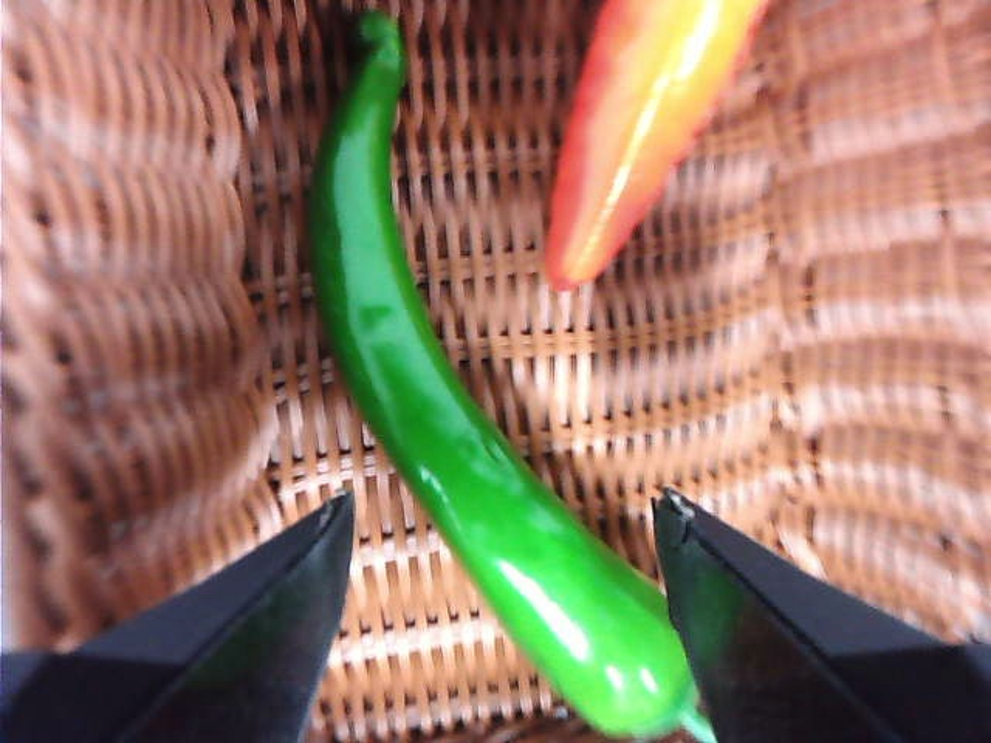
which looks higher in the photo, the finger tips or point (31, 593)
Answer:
The finger tips.
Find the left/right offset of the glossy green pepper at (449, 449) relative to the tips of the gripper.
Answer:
Left 1.2 centimeters.
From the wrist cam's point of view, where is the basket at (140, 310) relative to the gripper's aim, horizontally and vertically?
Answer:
Left 6.6 centimeters, up 3.8 centimeters.
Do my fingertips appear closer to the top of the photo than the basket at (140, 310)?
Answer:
No.
